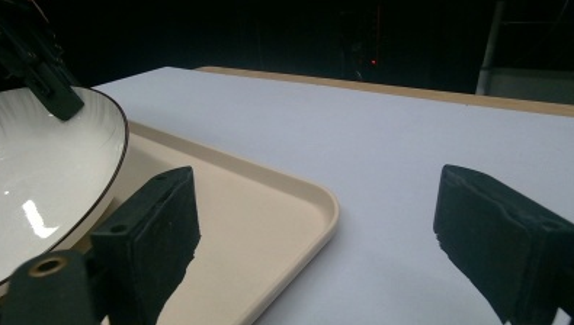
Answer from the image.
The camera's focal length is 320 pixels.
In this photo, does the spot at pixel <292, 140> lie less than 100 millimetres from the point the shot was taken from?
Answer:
no
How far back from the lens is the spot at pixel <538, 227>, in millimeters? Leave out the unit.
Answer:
61
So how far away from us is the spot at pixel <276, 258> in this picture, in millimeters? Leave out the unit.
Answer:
176
